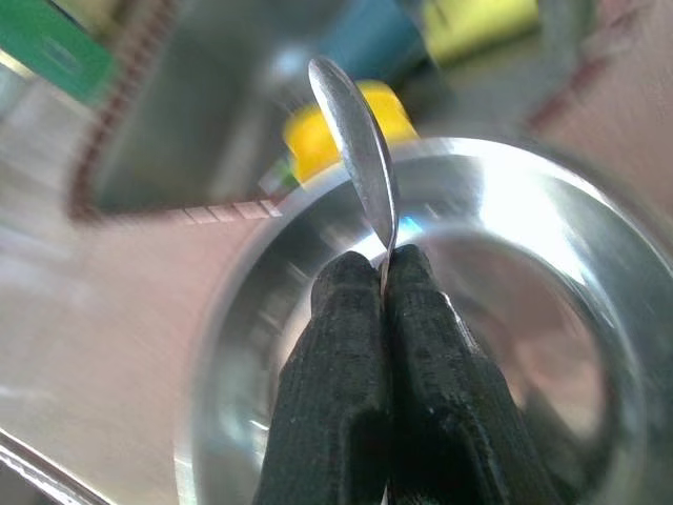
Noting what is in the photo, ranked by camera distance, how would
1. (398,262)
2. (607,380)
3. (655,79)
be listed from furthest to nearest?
1. (655,79)
2. (607,380)
3. (398,262)

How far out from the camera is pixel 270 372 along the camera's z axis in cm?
17.1

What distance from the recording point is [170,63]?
45.4 cm

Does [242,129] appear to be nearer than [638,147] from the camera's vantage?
No

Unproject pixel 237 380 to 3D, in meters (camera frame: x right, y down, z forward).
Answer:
(-0.038, 0.052, 0.165)

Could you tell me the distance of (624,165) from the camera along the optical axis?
0.132m

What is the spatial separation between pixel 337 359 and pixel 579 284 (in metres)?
0.098

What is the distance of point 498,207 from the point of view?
0.480 feet

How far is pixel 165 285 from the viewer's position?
239mm

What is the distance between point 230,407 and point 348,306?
0.372 ft

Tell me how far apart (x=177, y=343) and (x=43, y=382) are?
0.123 meters

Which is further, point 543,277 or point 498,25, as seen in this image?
point 498,25

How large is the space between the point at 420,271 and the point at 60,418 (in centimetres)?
25.2

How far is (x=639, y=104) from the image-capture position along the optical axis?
139mm

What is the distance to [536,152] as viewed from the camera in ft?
0.433

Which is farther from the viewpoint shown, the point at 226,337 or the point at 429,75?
the point at 429,75

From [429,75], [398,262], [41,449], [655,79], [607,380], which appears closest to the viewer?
[398,262]

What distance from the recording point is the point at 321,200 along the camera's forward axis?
0.510 ft

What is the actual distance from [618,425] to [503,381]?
2.91 inches

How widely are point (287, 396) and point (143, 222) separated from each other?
25.5 centimetres

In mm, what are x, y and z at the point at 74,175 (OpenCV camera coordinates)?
(-233, -64, 382)

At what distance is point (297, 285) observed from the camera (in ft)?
0.565

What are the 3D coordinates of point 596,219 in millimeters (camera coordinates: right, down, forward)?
(77, -8, 123)
